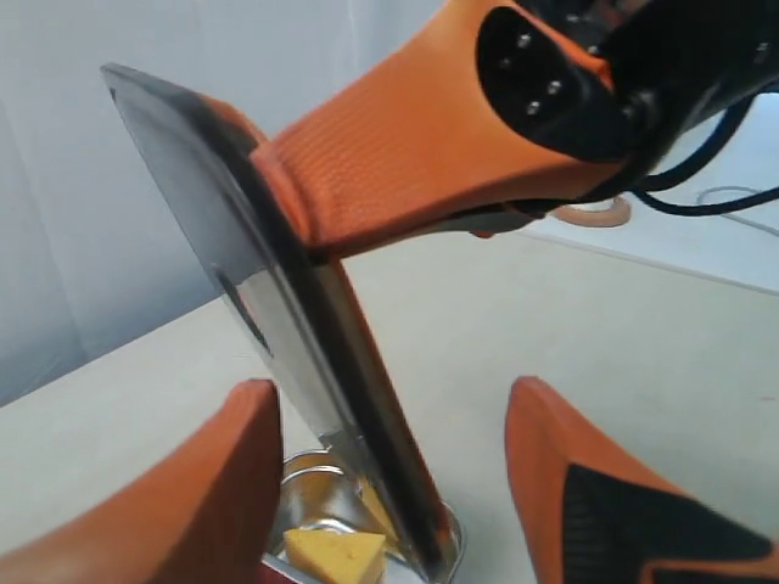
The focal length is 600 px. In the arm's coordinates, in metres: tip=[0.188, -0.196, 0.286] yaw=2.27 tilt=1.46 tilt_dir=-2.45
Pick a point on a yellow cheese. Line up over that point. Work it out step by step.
Yellow cheese: pixel (335, 554)
Going straight down, the gripper lands: below the image
Offset right in the image ≈ -0.027 m
Offset up in the image ≈ 0.185 m
Image right, in the arm's axes = (cos(yaw), sin(yaw)) = (cos(2.27), sin(2.27)) = (-0.644, 0.765)
Image up, in the arm's axes = (-sin(yaw), cos(yaw)) = (-0.765, -0.644)
Move = offset right · image right + offset up · image up = -0.027 · (-0.644, 0.765) + 0.185 · (-0.765, -0.644) = (-0.124, -0.140) m
New position = tip + move = (0.188, -0.196) + (-0.124, -0.140) = (0.064, -0.336) m
Length of the move = √((-0.124)² + (-0.140)²) = 0.187 m
Lined up already (within 0.02 m)? 0.187 ≥ 0.02, so no
